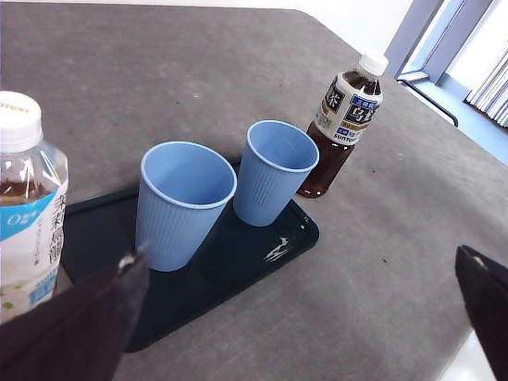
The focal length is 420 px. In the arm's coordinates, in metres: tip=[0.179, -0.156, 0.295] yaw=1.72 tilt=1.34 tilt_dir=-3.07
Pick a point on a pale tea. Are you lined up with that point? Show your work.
Pale tea: at (28, 205)
Spot straight below the gripper: below the picture
Error right in the picture ~ -0.120 m
Error up in the picture ~ 0.084 m
Picture right, in the arm's axes = (cos(yaw), sin(yaw)) = (cos(1.72), sin(1.72)) = (-0.149, 0.989)
Picture up, in the arm's axes = (-sin(yaw), cos(yaw)) = (-0.989, -0.149)
Move = error right * picture right + error up * picture up = -0.120 * (-0.149, 0.989) + 0.084 * (-0.989, -0.149) = (-0.065, -0.131) m
Goal = tip + move = (0.179, -0.156) + (-0.065, -0.131) = (0.114, -0.287) m
Length of the move = sqrt((-0.065)**2 + (-0.131)**2) = 0.146 m
Lined up (within 0.02 m)? 0.146 >= 0.02, so no
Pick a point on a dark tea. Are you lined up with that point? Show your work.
Dark tea: at (344, 133)
Spot straight below the gripper: below the picture
Error right in the picture ~ 0.105 m
Error up in the picture ~ 0.361 m
Picture right, in the arm's axes = (cos(yaw), sin(yaw)) = (cos(1.72), sin(1.72)) = (-0.149, 0.989)
Picture up, in the arm's axes = (-sin(yaw), cos(yaw)) = (-0.989, -0.149)
Move = error right * picture right + error up * picture up = 0.105 * (-0.149, 0.989) + 0.361 * (-0.989, -0.149) = (-0.373, 0.050) m
Goal = tip + move = (0.179, -0.156) + (-0.373, 0.050) = (-0.194, -0.106) m
Length of the move = sqrt((-0.373)**2 + 0.050**2) = 0.376 m
Lined up (within 0.02 m)? 0.376 >= 0.02, so no
